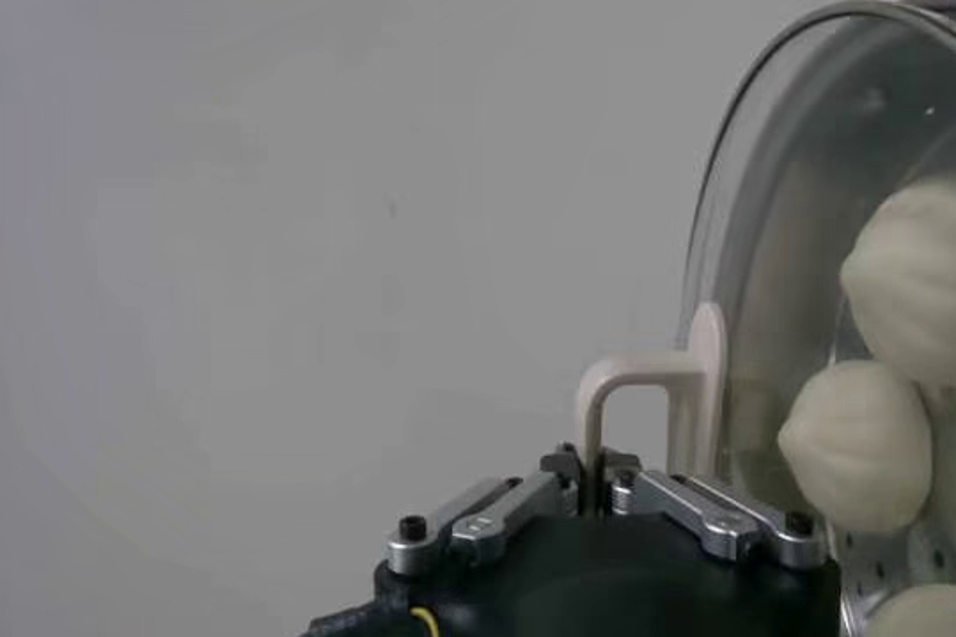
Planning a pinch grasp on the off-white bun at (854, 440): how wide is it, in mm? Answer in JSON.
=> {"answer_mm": 61}
